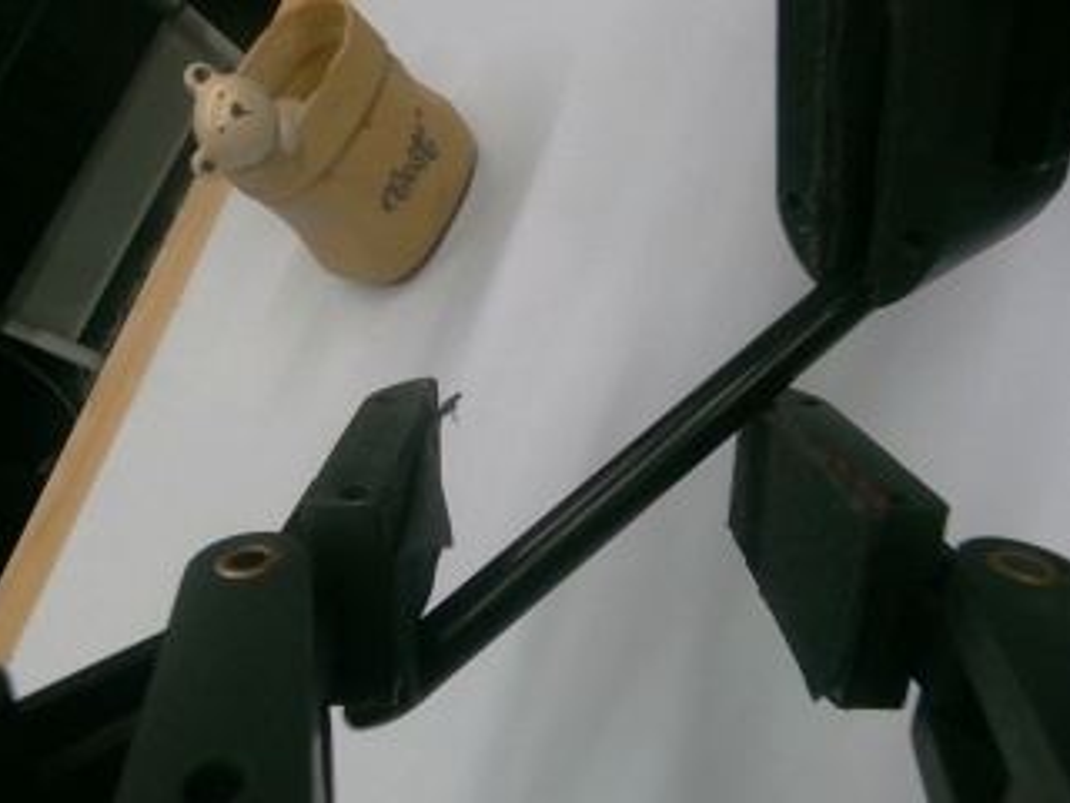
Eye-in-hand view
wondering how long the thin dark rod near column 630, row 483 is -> I'd say 0.071 meters.
